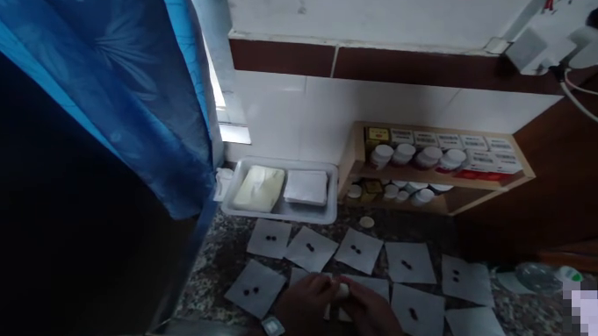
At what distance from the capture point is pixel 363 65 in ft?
1.291

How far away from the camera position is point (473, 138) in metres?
0.525

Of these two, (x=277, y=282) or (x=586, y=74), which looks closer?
(x=586, y=74)

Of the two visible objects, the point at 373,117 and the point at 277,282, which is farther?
the point at 277,282

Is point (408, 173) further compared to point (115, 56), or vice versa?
point (408, 173)

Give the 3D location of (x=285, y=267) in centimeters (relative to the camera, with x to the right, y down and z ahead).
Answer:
(-3.1, 28.2, 68.2)

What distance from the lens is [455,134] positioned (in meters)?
0.530

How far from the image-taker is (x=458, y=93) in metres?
0.443

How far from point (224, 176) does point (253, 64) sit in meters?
0.435

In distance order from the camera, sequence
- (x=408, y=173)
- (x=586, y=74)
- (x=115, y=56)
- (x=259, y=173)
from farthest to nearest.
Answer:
1. (x=259, y=173)
2. (x=408, y=173)
3. (x=586, y=74)
4. (x=115, y=56)

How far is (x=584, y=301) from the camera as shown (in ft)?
2.026

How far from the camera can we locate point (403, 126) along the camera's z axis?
0.536 meters

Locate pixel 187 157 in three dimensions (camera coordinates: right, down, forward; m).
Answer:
(-0.294, -0.039, 0.734)

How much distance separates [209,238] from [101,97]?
47.8 cm

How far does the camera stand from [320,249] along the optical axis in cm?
69.9

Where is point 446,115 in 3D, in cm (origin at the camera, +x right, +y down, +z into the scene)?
(27.0, -12.8, 49.6)

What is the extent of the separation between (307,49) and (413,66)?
0.528 feet

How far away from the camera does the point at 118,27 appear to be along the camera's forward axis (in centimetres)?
23.8

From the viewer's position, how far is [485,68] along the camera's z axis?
374 millimetres

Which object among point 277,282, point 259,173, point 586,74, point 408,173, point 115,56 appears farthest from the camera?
point 259,173

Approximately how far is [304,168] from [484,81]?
49.0 cm

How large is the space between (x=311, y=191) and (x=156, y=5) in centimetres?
60.1

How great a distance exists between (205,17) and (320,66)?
22.0 centimetres
